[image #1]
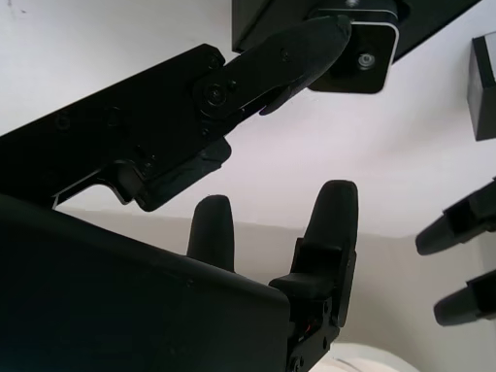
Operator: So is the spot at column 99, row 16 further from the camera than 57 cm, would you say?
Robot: Nope
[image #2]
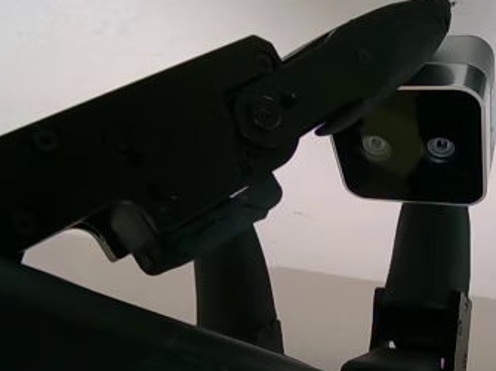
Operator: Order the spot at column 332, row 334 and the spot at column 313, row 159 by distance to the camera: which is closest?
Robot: The spot at column 313, row 159
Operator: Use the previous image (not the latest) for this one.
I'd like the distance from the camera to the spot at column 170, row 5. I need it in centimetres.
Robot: 22.2 cm
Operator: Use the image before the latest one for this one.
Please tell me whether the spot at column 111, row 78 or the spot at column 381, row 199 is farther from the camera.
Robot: The spot at column 381, row 199
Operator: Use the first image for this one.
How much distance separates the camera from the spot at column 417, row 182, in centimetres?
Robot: 53.8 cm
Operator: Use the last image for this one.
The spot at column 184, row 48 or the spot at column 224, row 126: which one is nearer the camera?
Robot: The spot at column 224, row 126
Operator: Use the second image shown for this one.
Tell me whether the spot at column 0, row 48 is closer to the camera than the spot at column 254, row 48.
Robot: Nope
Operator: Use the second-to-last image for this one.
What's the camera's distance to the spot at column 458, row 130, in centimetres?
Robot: 37.9 cm
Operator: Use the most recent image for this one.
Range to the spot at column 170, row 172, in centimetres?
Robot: 8.7 cm
